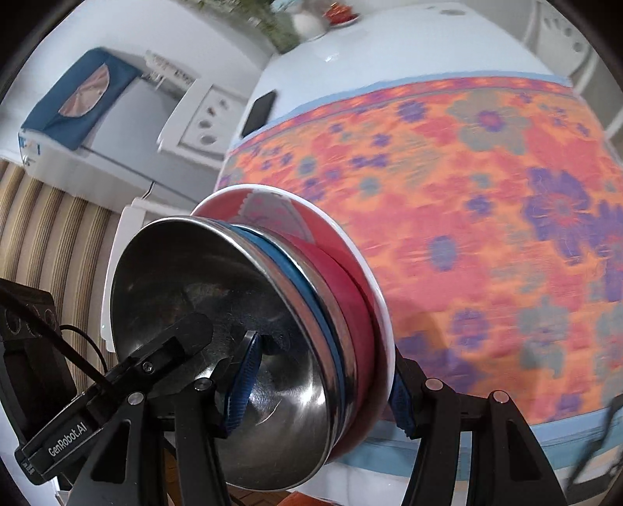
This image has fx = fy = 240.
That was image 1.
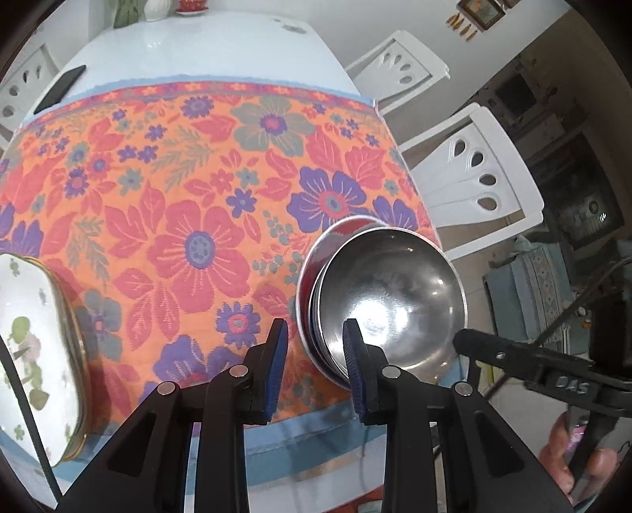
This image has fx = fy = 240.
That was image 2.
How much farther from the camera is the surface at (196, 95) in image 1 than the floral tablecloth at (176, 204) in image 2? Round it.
0.31m.
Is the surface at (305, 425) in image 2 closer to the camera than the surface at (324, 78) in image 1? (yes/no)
Yes.
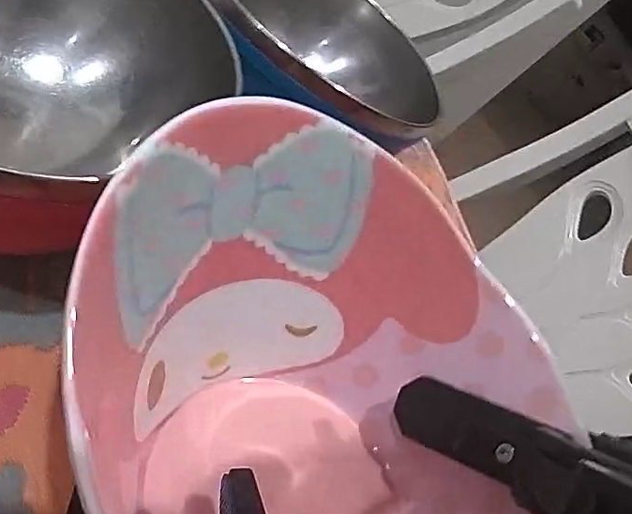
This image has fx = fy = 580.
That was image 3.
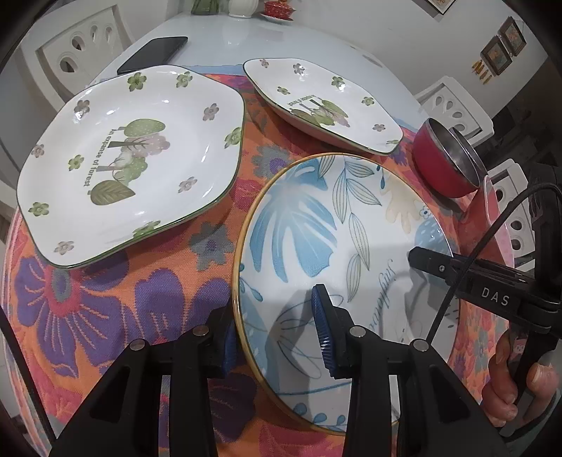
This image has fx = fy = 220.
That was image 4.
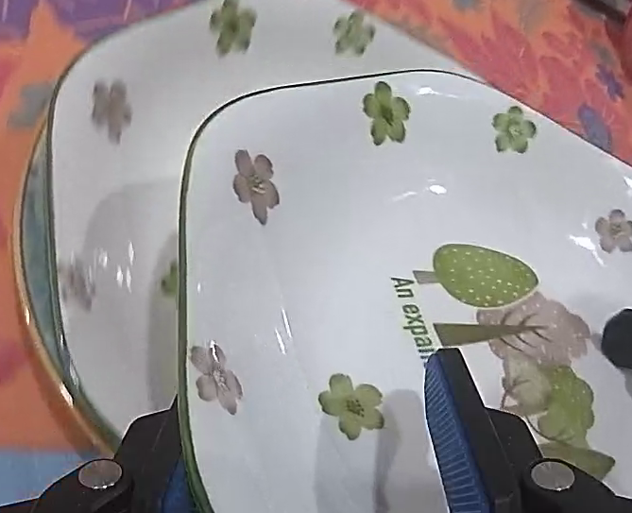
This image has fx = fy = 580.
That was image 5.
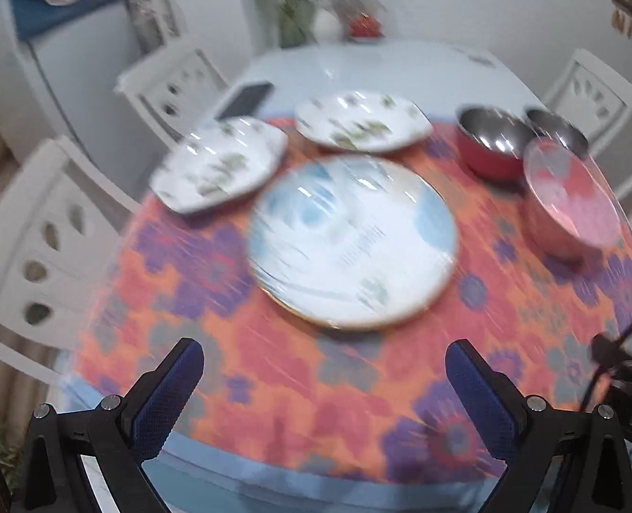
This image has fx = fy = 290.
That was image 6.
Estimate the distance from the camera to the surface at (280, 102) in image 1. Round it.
0.46m.
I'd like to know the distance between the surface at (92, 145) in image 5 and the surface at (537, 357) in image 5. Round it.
0.14m.
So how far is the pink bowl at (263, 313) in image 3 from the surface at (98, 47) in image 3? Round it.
0.10m.
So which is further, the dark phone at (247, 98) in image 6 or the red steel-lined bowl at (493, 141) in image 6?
The dark phone.
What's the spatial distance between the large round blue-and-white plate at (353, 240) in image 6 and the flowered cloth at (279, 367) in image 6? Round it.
0.14m.
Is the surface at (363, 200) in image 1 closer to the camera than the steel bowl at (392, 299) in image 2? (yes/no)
No.
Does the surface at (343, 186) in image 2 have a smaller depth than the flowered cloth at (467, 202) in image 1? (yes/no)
No.
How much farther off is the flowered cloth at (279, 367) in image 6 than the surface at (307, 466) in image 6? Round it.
0.05m.
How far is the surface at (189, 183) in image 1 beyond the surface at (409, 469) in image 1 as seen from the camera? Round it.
0.83m.
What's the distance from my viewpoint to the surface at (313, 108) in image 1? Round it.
0.38m.
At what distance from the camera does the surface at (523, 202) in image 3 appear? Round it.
0.60m.
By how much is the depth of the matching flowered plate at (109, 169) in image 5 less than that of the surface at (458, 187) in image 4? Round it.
0.05m.
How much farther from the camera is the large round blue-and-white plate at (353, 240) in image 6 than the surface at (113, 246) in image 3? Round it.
0.18m.
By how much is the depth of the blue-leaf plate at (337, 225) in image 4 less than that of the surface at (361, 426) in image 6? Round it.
0.04m.
